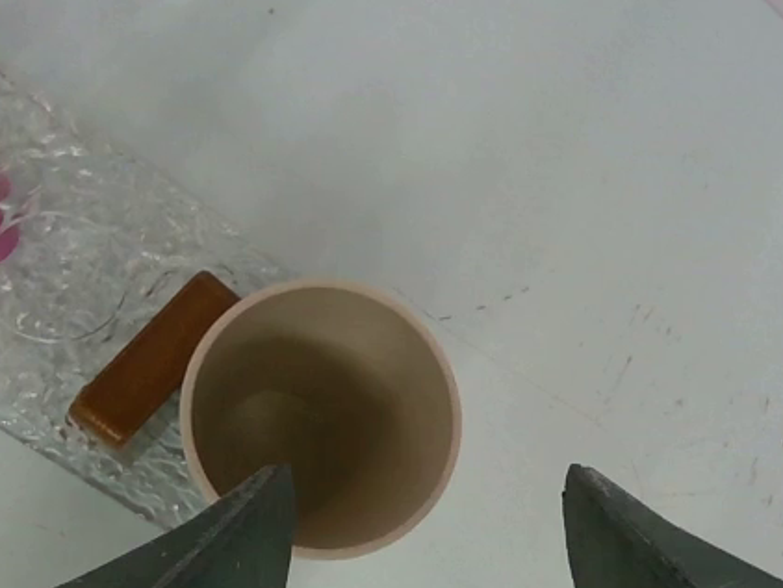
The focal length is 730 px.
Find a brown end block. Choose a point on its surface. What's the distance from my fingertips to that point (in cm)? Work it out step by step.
Where the fingertips would meet: pixel (427, 480), depth ≈ 14.9 cm
Brown end block: pixel (114, 407), depth ≈ 20.5 cm
Forward = object depth - fingertip depth = 20.5 - 14.9 = 5.6 cm
Right of the fingertips ≈ -9.0 cm
Down from the fingertips ≈ -1.4 cm
Distance = √(forward² + right² + down²) = √(5.6² + (-9.0)² + (-1.4)²) = 10.7 cm
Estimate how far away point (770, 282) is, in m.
0.41
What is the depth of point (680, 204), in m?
0.39
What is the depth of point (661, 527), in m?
0.11
